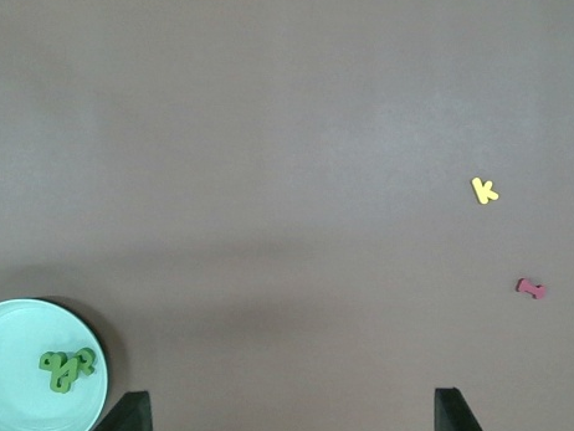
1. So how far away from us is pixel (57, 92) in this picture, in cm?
62.0
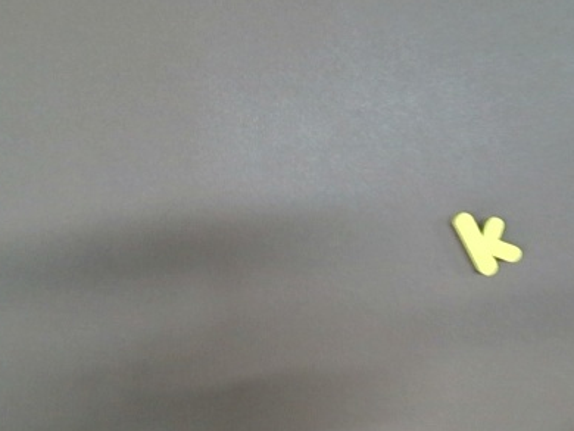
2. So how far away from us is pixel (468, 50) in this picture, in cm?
27.5
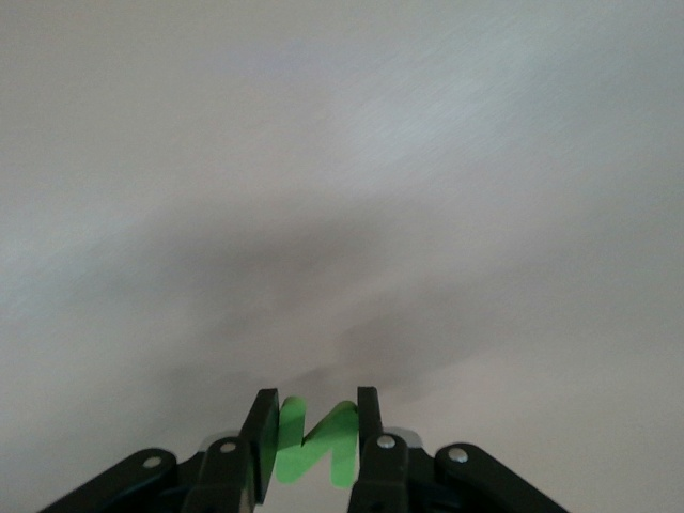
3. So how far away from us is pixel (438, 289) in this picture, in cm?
19.8
